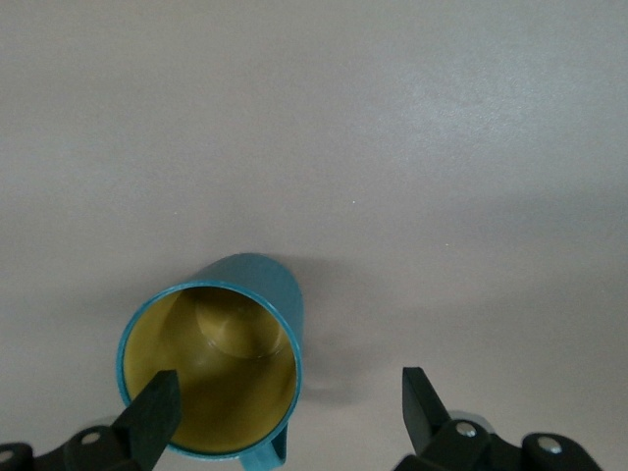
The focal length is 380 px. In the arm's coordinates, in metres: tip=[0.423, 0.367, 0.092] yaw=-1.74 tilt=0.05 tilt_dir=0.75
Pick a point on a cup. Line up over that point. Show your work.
Cup: pixel (226, 328)
Where the gripper would land: (291, 375)
Offset right in the image ≈ -0.052 m
Offset up in the image ≈ -0.009 m, ignoring height (the point only appears above the landing spot because of the viewpoint)
Image right, in the arm's axes = (cos(yaw), sin(yaw)) = (cos(-1.74), sin(-1.74)) = (-0.168, -0.986)
Image up, in the arm's axes = (-sin(yaw), cos(yaw)) = (0.986, -0.168)
Move = offset right * image right + offset up * image up = -0.052 * (-0.168, -0.986) + (-0.009) * (0.986, -0.168) = (0.000, 0.053) m
New position = tip + move = (0.423, 0.367) + (0.000, 0.053) = (0.423, 0.420) m
Distance to move = sqrt(0.000^2 + 0.053^2) = 0.053 m
Lined up already (within 0.02 m)? 0.053 >= 0.02, so no
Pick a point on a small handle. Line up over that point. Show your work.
Small handle: pixel (269, 456)
Where the gripper would land: (291, 375)
Offset right in the image ≈ -0.012 m
Offset up in the image ≈ -0.045 m
Image right, in the arm's axes = (cos(yaw), sin(yaw)) = (cos(-1.74), sin(-1.74)) = (-0.168, -0.986)
Image up, in the arm's axes = (-sin(yaw), cos(yaw)) = (0.986, -0.168)
Move = offset right * image right + offset up * image up = -0.012 * (-0.168, -0.986) + (-0.045) * (0.986, -0.168) = (-0.042, 0.019) m
New position = tip + move = (0.423, 0.367) + (-0.042, 0.019) = (0.381, 0.386) m
Distance to move = sqrt((-0.042)^2 + 0.019^2) = 0.046 m
Lined up already (within 0.02 m)? 0.046 >= 0.02, so no
